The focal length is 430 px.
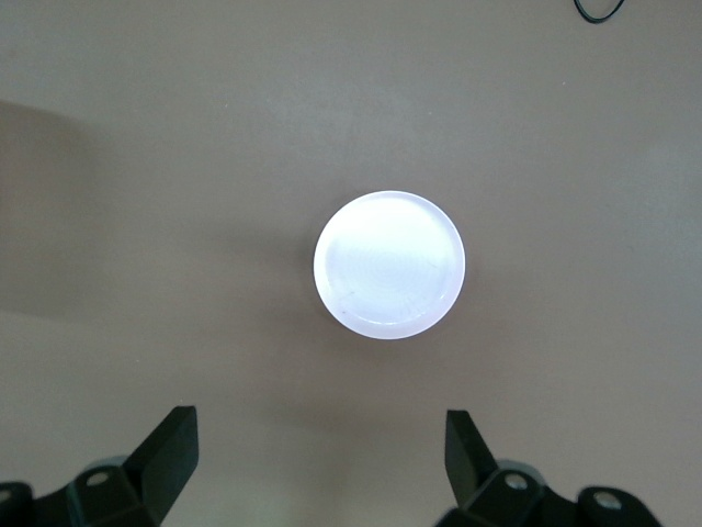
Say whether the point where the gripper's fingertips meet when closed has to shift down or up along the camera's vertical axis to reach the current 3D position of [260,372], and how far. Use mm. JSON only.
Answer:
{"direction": "down", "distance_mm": 82}

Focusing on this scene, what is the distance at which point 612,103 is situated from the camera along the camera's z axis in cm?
49.5

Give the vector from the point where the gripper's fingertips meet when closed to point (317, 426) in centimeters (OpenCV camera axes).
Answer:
(-3.9, 15.9, 41.2)

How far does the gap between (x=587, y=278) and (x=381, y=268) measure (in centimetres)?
26.3

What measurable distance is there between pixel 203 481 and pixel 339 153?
0.49 m

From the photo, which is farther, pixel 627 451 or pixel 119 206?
pixel 627 451

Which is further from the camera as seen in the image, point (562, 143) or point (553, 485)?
point (553, 485)

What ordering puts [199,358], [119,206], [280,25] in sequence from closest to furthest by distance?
[280,25]
[119,206]
[199,358]

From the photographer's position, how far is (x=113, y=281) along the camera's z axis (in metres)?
0.54

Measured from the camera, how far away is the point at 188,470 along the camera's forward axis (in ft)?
0.47

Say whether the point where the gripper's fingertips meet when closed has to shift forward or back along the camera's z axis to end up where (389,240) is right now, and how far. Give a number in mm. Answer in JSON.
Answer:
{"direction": "forward", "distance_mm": 355}

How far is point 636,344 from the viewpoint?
55.2 centimetres

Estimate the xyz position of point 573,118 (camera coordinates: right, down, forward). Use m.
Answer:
(0.259, -0.174, 0.498)

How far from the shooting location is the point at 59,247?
52.9 cm

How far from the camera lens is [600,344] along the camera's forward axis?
21.75 inches

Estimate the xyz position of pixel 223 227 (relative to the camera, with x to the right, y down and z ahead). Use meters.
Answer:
(-0.161, -0.046, 0.524)

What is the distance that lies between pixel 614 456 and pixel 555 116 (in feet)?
1.53

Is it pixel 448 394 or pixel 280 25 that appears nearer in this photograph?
pixel 280 25

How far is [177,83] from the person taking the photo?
1.615ft

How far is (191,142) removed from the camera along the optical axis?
0.51 meters

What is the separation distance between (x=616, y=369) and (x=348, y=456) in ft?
1.25

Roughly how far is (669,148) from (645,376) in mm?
293

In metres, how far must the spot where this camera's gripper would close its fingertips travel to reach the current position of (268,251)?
0.39

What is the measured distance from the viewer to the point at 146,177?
513 mm

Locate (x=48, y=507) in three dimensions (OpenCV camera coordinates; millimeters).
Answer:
(-74, 59, 102)

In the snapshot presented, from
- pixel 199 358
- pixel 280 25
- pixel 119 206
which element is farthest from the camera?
pixel 199 358

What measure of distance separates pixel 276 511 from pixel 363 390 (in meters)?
0.22
